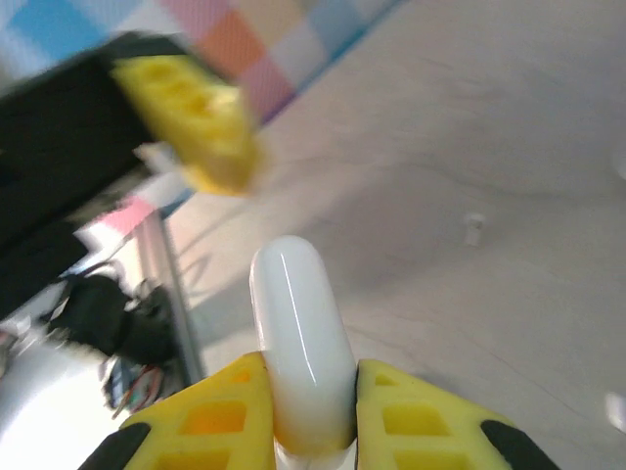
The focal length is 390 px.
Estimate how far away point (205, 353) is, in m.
0.46
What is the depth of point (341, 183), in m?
0.49
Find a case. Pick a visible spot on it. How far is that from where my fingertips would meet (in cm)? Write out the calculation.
Where the fingertips would meet: at (314, 381), depth ≈ 9.3 cm
Case: at (298, 333), depth ≈ 8.6 cm
Ahead = object depth − fingertip depth = 8.6 − 9.3 = -0.7 cm
Right of the fingertips ≈ -0.4 cm
Down from the fingertips ≈ -1.3 cm
Distance = √(ahead² + right² + down²) = √((-0.7)² + (-0.4)² + (-1.3)²) = 1.5 cm
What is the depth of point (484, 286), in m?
0.33
